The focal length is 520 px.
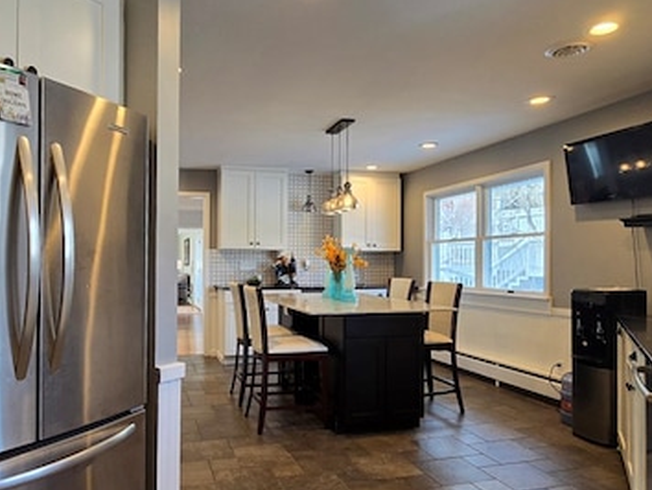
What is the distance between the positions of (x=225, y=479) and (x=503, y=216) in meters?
4.02

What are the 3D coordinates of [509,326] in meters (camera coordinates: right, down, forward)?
(1.77, 0.83, 5.34)

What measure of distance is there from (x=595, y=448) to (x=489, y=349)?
6.89 ft

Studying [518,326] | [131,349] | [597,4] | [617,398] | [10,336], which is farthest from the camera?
[518,326]

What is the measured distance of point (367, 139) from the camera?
17.2 ft

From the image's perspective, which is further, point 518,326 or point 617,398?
point 518,326

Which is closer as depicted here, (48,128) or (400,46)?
(48,128)

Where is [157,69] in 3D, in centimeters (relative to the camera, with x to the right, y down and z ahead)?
(-67, -68, 202)

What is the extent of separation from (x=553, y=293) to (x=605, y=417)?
4.99 feet

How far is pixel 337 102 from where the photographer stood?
4.04m

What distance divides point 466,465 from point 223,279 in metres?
4.13

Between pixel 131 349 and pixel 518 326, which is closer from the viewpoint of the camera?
pixel 131 349

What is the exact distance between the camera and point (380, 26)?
2818mm

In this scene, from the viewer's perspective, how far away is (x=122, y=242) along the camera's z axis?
1696mm

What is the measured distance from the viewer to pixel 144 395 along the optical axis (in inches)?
71.0

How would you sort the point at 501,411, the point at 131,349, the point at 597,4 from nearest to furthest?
the point at 131,349
the point at 597,4
the point at 501,411

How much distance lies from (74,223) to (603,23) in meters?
2.77

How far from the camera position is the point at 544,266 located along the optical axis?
16.5ft

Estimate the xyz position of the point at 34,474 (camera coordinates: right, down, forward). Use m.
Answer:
(-0.83, 0.65, 1.33)

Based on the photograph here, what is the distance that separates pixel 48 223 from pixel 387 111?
332 centimetres

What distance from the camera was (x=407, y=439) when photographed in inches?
142

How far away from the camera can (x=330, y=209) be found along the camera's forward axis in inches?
197

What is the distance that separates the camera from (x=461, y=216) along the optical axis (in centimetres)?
626
